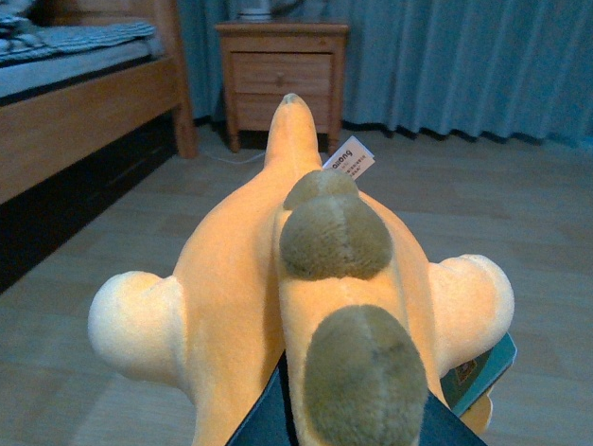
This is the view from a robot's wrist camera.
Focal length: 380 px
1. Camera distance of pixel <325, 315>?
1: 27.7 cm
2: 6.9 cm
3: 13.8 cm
2
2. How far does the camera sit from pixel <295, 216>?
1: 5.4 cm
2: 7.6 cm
2
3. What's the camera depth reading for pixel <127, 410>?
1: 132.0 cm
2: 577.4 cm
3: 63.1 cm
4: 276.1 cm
3
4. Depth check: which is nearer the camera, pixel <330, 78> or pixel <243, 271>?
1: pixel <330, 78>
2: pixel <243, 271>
2
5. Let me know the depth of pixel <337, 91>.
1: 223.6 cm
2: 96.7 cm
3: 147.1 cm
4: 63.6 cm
3
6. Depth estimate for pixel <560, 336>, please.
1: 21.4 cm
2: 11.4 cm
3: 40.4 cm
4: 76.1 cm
4
